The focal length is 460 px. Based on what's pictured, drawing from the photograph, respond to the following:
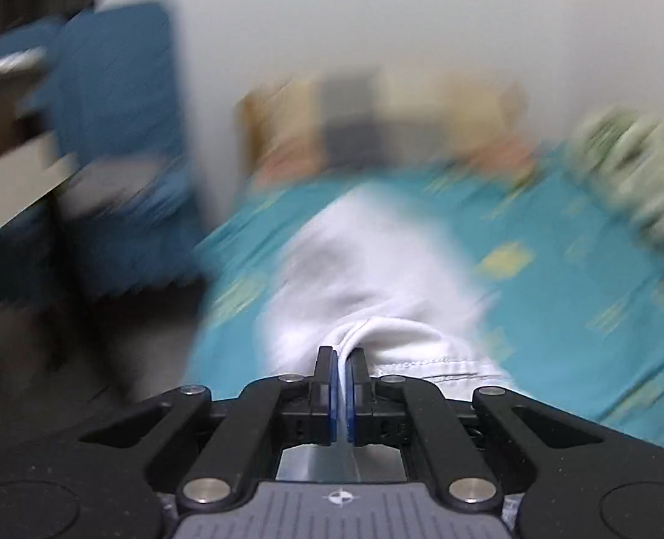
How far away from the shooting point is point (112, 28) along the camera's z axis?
1.086m

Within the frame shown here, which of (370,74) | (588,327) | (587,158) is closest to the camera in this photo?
(588,327)

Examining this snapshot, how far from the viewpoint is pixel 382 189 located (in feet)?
2.904

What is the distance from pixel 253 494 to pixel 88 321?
85.8 centimetres

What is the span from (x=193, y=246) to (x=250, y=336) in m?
0.603

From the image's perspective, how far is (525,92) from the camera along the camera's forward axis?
133.3 cm

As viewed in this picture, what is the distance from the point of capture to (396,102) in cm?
107.4

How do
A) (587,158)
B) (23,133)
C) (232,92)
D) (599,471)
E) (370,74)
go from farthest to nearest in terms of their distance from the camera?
1. (232,92)
2. (370,74)
3. (587,158)
4. (23,133)
5. (599,471)

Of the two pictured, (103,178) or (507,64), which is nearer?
(103,178)

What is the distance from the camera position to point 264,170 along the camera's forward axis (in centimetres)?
105.0

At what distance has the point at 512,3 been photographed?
1199 mm

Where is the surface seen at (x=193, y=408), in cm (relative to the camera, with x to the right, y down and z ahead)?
(-2.9, 2.9, 9.0)

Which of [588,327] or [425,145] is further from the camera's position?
[425,145]

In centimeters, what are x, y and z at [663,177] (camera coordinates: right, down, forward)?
(56.6, -15.2, 61.5)

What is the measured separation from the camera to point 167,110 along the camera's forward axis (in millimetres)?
1234

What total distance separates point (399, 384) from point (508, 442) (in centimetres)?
3.4

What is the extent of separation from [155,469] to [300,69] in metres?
1.342

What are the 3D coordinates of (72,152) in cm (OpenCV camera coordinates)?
(-78.5, -34.4, 118.2)

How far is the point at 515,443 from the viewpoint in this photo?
0.075 m

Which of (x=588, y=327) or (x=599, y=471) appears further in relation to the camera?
(x=588, y=327)

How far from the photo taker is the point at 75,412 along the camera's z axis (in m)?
0.944

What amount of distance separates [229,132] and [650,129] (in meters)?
1.146

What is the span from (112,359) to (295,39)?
0.994 metres
